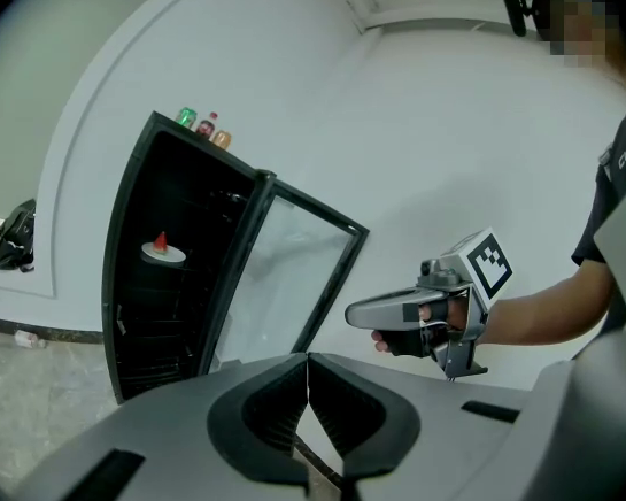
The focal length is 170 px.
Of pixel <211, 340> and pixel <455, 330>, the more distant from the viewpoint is pixel <211, 340>.
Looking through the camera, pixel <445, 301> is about 154 millimetres away.
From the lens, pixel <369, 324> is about 174 millimetres away.
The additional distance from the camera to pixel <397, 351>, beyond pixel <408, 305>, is 26 millimetres.
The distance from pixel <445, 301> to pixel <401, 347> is 76 millimetres.
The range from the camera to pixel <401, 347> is 179 millimetres.
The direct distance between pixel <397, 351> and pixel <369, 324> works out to 62 millimetres.
